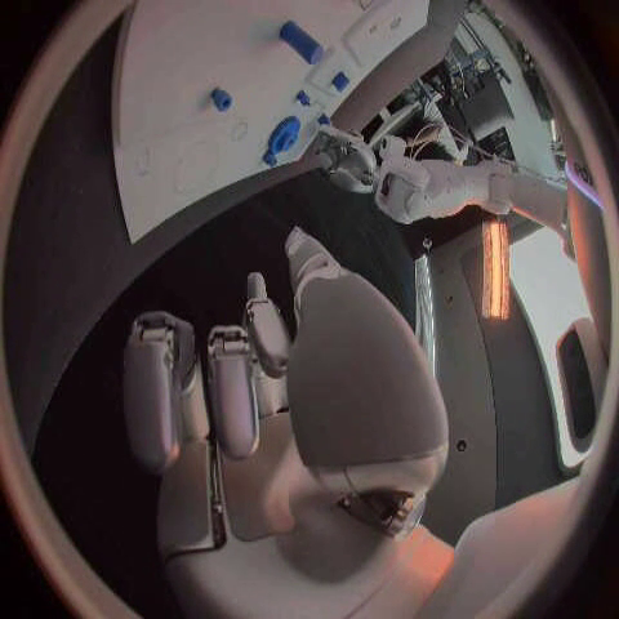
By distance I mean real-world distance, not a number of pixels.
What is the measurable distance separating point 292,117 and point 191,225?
219mm

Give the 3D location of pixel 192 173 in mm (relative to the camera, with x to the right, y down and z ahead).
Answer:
(-130, -127, 154)

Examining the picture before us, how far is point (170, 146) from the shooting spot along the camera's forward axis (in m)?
0.100

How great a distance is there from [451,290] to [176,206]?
9.353 feet

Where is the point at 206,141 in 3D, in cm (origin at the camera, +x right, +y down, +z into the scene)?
(-10.3, -14.2, 13.3)

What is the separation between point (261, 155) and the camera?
0.244m

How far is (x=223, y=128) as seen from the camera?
0.136 metres

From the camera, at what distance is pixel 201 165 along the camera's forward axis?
0.157 metres

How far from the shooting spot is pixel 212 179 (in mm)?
194

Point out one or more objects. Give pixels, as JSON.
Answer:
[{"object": "board", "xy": [195, 78]}]

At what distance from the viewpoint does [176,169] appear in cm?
12.7

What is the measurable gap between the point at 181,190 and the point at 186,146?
53mm

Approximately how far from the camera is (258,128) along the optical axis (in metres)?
0.180

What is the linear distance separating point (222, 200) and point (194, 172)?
138 millimetres

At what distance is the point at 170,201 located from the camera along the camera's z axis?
0.509ft
